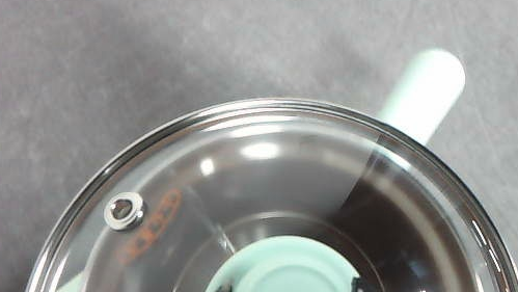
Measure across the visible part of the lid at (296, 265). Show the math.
Physical span ≈ 15.7 cm
Edges: (36, 265), (513, 265)
Apparent span = 513 − 36 = 477 px
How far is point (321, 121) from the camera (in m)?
0.17
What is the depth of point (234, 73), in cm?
37.9
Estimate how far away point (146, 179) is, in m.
0.16
